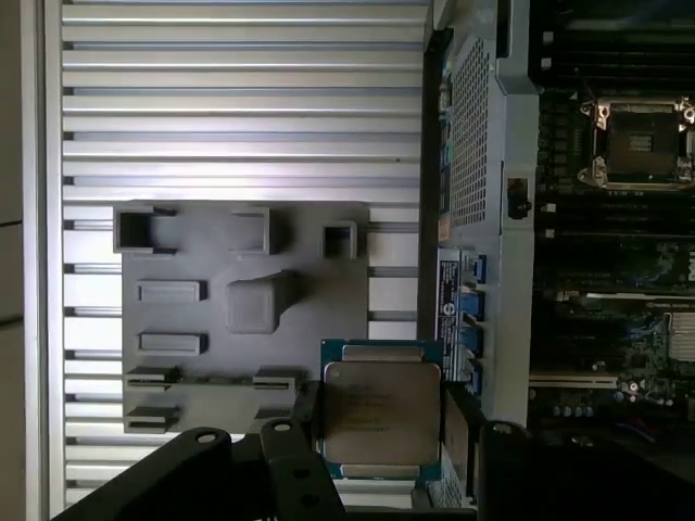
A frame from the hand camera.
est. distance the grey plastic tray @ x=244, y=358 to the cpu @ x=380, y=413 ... 24.8 centimeters
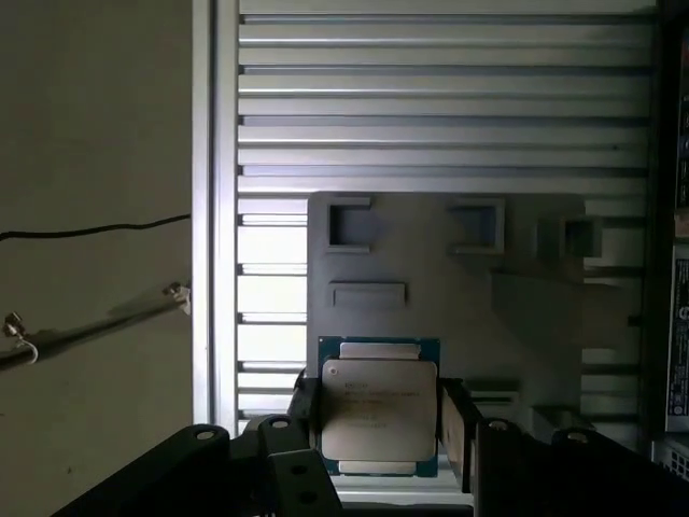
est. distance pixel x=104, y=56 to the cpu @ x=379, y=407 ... 135.6 centimeters
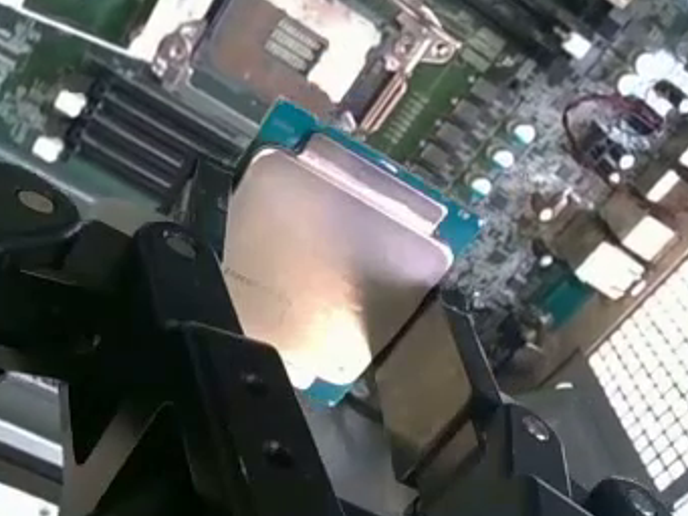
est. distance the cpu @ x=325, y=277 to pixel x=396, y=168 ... 2.3 centimeters
